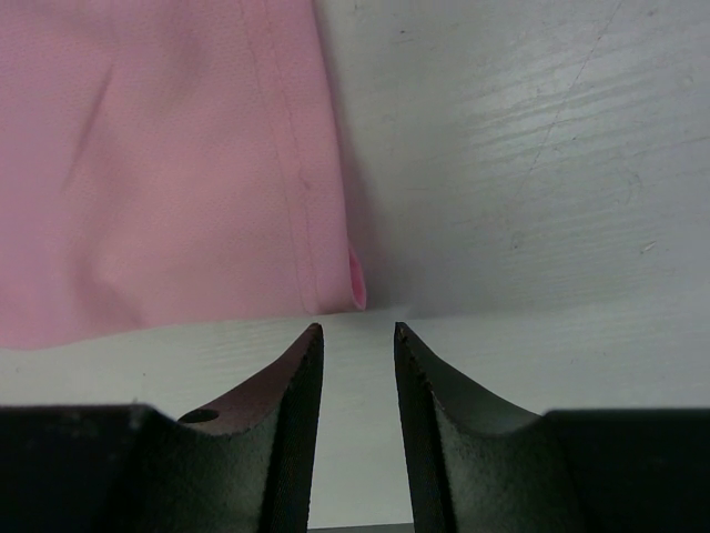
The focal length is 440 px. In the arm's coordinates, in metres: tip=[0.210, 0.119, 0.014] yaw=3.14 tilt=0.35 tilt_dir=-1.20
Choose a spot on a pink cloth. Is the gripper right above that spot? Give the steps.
Pink cloth: at (171, 188)
Going straight down, the gripper lands at: (362, 312)
Gap right in the image ≈ -0.060 m
Gap up in the image ≈ 0.045 m
Image right, in the arm's axes = (cos(yaw), sin(yaw)) = (cos(3.14), sin(3.14)) = (-1.000, 0.002)
Image up, in the arm's axes = (-sin(yaw), cos(yaw)) = (-0.002, -1.000)
Move = gap right × image right + gap up × image up = -0.060 × (-1.000, 0.002) + 0.045 × (-0.002, -1.000) = (0.060, -0.045) m
New position = tip + move = (0.210, 0.119) + (0.060, -0.045) = (0.270, 0.074) m
Distance to move = √(0.060² + (-0.045)²) = 0.075 m
Lined up (within 0.02 m)? 0.075 ≥ 0.02, so no
